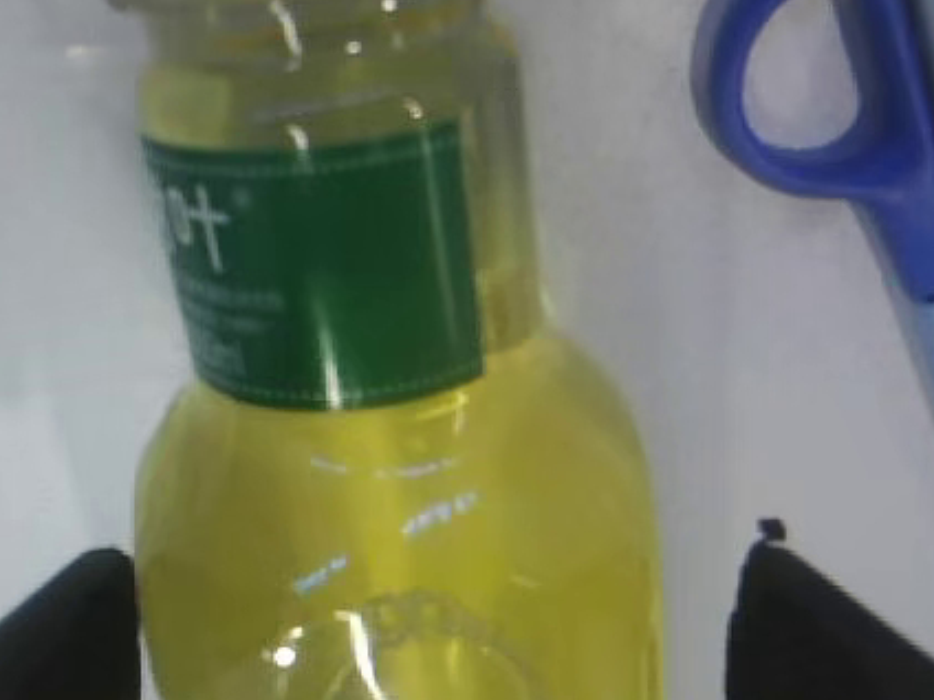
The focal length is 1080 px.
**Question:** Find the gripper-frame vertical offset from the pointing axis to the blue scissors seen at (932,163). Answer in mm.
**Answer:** up: 45 millimetres

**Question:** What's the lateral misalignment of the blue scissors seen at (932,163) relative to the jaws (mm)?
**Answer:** right: 67 millimetres

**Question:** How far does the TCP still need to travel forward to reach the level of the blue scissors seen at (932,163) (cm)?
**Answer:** roughly 4.8 centimetres

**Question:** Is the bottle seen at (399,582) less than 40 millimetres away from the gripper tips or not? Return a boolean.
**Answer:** true

